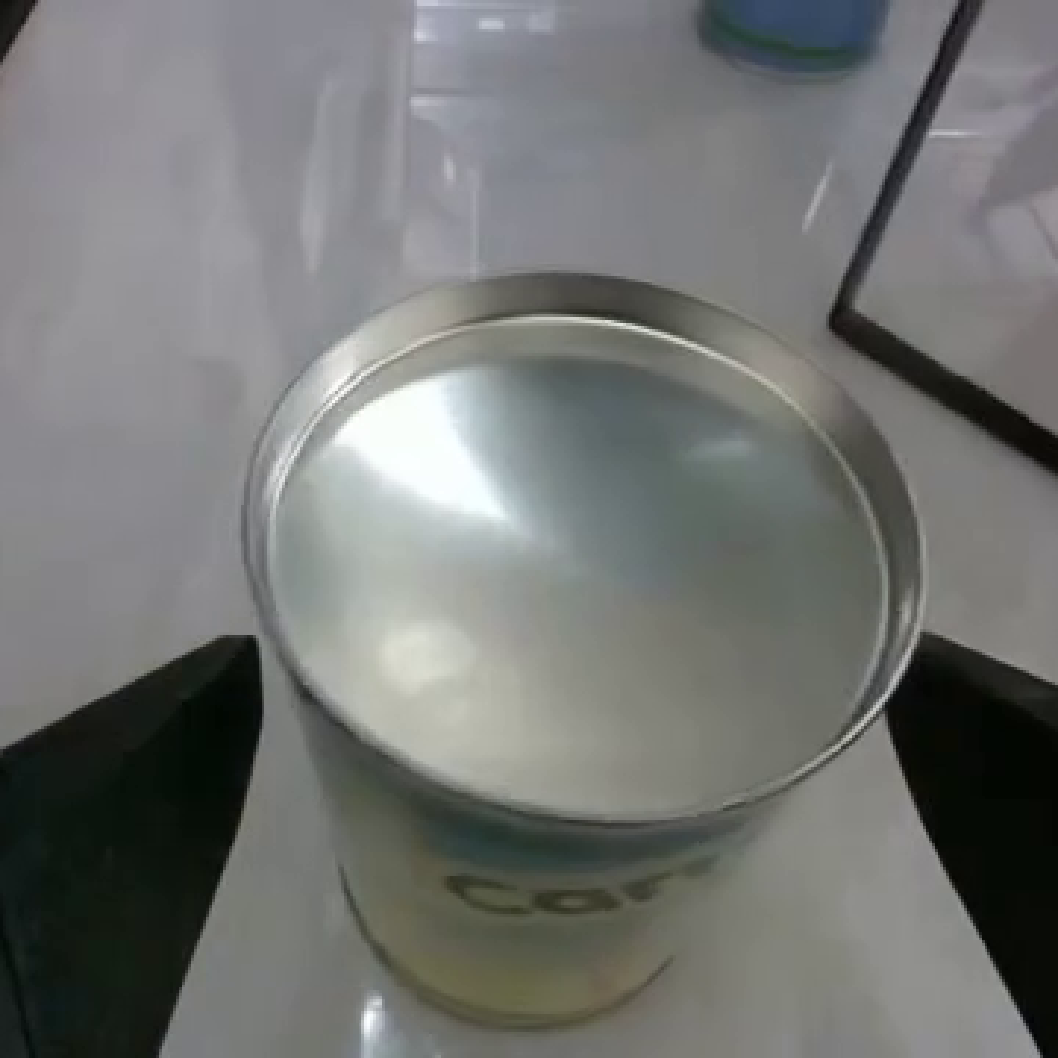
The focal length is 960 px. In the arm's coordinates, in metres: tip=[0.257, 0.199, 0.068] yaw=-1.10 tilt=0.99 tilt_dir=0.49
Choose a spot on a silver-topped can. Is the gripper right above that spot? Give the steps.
Silver-topped can: at (583, 662)
Where the gripper would land: (594, 693)
Error right in the image ≈ -0.001 m
Error up in the image ≈ -0.003 m
Image right, in the arm's axes = (cos(yaw), sin(yaw)) = (cos(-1.10), sin(-1.10)) = (0.454, -0.891)
Image up, in the arm's axes = (-sin(yaw), cos(yaw)) = (0.891, 0.454)
Move = error right × image right + error up × image up = -0.001 × (0.454, -0.891) + (-0.003) × (0.891, 0.454) = (-0.003, 0.000) m
New position = tip + move = (0.257, 0.199) + (-0.003, 0.000) = (0.254, 0.199) m
Distance to move = √((-0.003)² + 0.000²) = 0.003 m
Lined up (within 0.02 m)? 0.003 < 0.02, so yes
